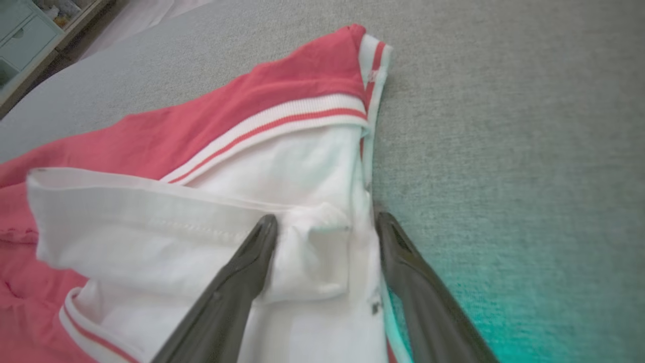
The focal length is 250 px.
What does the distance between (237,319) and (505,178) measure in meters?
0.10

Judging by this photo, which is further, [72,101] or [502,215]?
[72,101]

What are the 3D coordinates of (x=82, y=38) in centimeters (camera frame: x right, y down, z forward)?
(-202.8, -138.4, 197.4)

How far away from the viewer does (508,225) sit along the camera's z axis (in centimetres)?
8.5

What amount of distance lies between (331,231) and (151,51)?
27.3 centimetres

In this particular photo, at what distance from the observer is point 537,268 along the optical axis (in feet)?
0.26

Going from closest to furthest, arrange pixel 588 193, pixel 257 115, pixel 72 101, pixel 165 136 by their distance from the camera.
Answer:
1. pixel 588 193
2. pixel 257 115
3. pixel 165 136
4. pixel 72 101

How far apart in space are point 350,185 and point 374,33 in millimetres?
104

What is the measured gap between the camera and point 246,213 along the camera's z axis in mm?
103

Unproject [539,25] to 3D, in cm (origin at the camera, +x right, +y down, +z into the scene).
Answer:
(10.5, -8.6, 11.4)

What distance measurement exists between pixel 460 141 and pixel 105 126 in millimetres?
245

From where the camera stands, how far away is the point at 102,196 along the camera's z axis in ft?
0.35

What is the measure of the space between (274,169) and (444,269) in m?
0.07

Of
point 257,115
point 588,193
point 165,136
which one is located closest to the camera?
point 588,193

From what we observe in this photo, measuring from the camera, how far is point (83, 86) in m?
0.26

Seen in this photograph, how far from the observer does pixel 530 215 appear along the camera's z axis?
8.4 cm

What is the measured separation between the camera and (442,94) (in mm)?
112

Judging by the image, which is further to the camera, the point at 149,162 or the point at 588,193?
the point at 149,162

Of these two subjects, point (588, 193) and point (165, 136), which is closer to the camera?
point (588, 193)

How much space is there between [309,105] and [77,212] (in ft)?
0.37

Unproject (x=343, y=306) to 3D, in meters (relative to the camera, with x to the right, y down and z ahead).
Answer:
(0.007, 0.036, 0.085)

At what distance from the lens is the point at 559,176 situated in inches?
3.36

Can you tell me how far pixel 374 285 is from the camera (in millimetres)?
84
